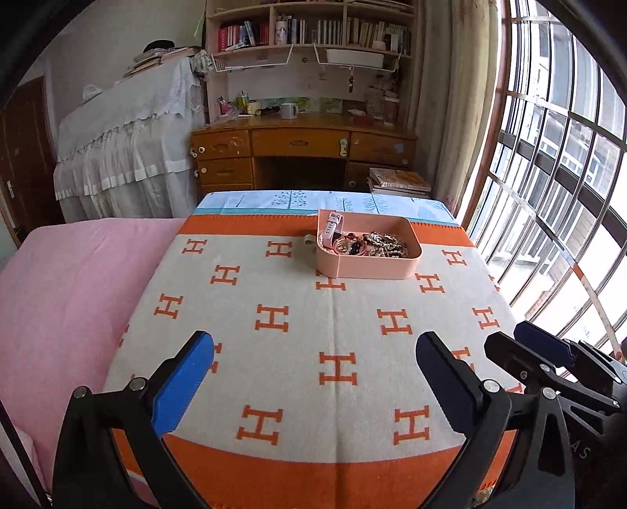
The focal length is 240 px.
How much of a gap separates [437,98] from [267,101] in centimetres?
109.5

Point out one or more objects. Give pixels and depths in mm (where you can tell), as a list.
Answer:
- pale pink watch (332, 229): 398 mm
- pink tray (368, 269): 372 mm
- wooden desk (301, 144): 1089 mm
- pink sheet (66, 294)
- cloth-covered piano (129, 148): 982 mm
- barred window (568, 176)

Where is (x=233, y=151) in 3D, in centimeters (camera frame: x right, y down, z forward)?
(-41.3, -60.1, 111.7)

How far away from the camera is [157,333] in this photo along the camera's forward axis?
0.29 m

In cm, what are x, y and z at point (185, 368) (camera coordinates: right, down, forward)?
(-5.1, 4.2, 8.2)

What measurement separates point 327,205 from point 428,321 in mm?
354

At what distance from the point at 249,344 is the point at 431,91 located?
1264mm

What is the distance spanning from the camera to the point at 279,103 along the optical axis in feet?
4.46

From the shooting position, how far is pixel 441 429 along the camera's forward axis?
206 mm

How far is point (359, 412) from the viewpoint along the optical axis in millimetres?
233

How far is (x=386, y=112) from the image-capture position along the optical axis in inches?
43.69

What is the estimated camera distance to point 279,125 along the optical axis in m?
1.03

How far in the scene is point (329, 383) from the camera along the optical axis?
0.26 meters

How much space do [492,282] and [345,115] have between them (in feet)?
4.54

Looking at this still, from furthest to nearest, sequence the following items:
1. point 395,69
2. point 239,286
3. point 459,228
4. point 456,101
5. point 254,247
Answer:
point 395,69 → point 456,101 → point 459,228 → point 254,247 → point 239,286

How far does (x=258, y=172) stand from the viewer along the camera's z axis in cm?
125.1

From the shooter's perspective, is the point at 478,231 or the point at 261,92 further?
the point at 261,92

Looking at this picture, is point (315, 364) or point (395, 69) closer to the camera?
point (315, 364)
